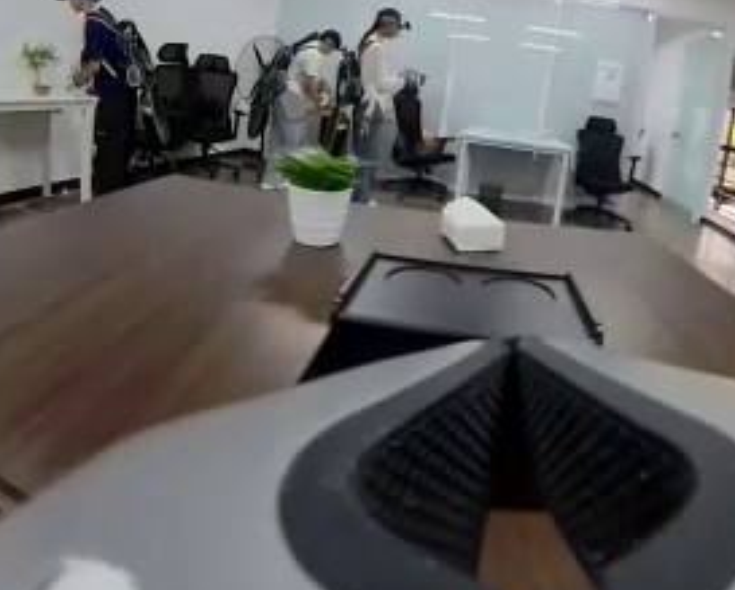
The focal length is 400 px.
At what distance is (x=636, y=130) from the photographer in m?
3.273

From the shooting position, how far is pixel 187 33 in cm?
322.1

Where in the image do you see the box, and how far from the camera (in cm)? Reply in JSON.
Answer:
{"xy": [467, 303], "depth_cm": 39.7}

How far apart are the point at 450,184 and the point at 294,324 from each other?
140.28 inches

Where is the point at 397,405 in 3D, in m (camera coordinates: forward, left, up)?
(0.086, -0.005, -0.022)

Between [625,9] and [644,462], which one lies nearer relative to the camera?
[644,462]

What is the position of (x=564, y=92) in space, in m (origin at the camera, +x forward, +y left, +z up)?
(3.321, -1.907, 1.943)

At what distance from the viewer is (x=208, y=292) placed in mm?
526

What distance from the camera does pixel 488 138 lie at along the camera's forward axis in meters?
3.153

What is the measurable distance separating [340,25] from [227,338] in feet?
14.118

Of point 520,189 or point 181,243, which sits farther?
point 520,189

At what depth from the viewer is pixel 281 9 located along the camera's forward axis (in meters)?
3.854

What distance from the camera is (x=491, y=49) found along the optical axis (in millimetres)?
3345

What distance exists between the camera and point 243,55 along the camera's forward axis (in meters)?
3.797

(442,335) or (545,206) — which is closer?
(442,335)

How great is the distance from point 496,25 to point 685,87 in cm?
246.0

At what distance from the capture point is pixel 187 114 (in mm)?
3357

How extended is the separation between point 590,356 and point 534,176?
12.195 feet
